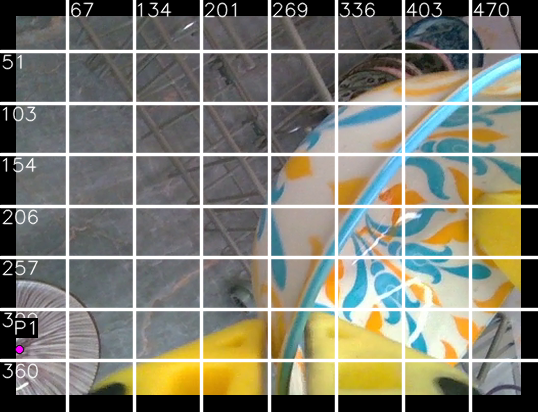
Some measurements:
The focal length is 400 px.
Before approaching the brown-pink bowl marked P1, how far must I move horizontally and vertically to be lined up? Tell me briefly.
Roughly 0.197 m left and 0.163 m down.
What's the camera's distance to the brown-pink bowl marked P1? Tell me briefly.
Somewhere near 0.291 m.
